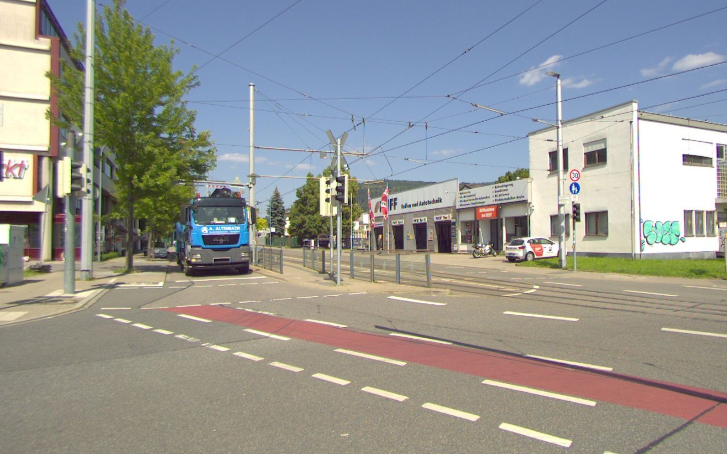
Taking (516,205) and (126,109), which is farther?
(516,205)

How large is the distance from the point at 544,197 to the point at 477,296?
23.5 m

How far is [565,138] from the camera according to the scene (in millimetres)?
29878

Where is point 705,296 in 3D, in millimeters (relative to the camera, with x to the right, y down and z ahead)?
(8409, 1644, 11067)

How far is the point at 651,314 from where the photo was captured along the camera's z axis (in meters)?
8.43

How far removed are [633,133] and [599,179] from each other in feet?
10.2

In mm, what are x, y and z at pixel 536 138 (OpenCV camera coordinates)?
(12415, -6095, 32222)

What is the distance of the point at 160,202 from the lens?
129 feet

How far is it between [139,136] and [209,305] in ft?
36.2

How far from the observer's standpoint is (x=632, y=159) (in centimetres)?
2578

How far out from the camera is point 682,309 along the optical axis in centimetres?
916

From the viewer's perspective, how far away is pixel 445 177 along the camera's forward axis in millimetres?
42807

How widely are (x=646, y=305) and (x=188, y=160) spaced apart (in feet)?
57.1

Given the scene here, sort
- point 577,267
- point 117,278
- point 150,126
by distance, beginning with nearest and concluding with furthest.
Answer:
point 117,278, point 150,126, point 577,267

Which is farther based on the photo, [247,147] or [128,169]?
[247,147]

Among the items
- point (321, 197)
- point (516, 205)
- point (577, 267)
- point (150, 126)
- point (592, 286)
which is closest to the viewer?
point (592, 286)

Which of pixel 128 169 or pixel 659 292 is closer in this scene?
pixel 659 292

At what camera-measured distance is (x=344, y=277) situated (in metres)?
15.1

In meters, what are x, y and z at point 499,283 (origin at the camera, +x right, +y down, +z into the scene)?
(4.26, 1.71, 14.13)

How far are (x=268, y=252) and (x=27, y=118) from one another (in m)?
24.7

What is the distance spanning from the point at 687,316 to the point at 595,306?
1.58m

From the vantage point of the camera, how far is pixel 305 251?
69.1 feet

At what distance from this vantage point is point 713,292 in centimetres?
1195
